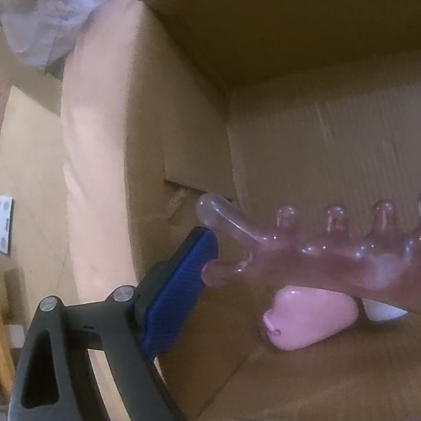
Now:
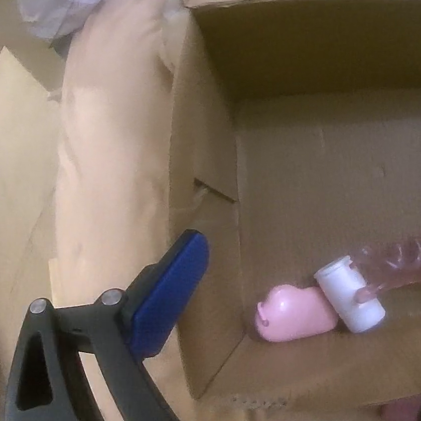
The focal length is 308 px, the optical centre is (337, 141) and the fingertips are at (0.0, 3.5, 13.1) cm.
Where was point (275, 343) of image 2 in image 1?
[289, 352]
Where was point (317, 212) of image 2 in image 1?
[322, 202]
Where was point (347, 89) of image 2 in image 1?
[342, 61]
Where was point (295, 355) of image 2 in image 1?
[306, 366]
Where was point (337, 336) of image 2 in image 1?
[355, 339]
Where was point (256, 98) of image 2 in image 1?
[246, 86]
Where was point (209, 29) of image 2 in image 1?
[170, 18]
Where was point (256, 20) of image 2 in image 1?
out of view
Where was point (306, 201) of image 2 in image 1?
[310, 191]
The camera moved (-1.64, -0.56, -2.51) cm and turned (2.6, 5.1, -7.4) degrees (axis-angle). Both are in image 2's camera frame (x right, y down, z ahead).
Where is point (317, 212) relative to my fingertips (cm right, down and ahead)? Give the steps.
Same point in image 1: (322, 202)
Lens distortion: small
With the camera's turn undone = (322, 202) rotated by (-2.6, -5.1, 7.4) degrees = (285, 213)
Disparity in x = 285 - 317 = -32 px
Pixels from centre = 285 - 337 = -52 px
Depth = (focal length * move right - pixels from centre * move ahead) / disparity = (308 * (-1.64) - (-52) * (-2.51)) / (-32) = (-505.12 - 130.52) / (-32) = -635.64 / (-32) = 19.9 cm
Right of the camera = (x - centre x) * depth / focal length = (317 - 337) * 19.9 / 308 = -1.3 cm
Down from the camera = (y - centre y) * depth / focal length = (212 - 141) * 19.9 / 308 = 4.6 cm
From the fingertips = (right, down, depth) - fingertips = (-1.3, 4.6, 19.9) - (0.0, 3.5, 13.1) = (-1.3, 1.1, 6.8) cm
Between the fingers? no
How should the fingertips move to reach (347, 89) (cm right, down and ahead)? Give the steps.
Same point in image 1: (342, 61)
Lens distortion: small
With the camera's turn undone = (342, 61) rotated by (-2.6, -5.1, 7.4) degrees = (324, 75)
Disparity in x = 324 - 347 = -23 px
Pixels from centre = 324 - 337 = -13 px
Depth = (focal length * move right - pixels from centre * move ahead) / disparity = (308 * (-1.64) - (-13) * (-2.51)) / (-23) = (-505.12 - 32.63) / (-23) = -537.75 / (-23) = 23.4 cm
Right of the camera = (x - centre x) * depth / focal length = (347 - 337) * 23.4 / 308 = 0.8 cm
Down from the camera = (y - centre y) * depth / focal length = (89 - 141) * 23.4 / 308 = -4.0 cm
From the fingertips = (right, down, depth) - fingertips = (0.8, -4.0, 23.4) - (0.0, 3.5, 13.1) = (0.8, -7.5, 10.3) cm
Between the fingers? no
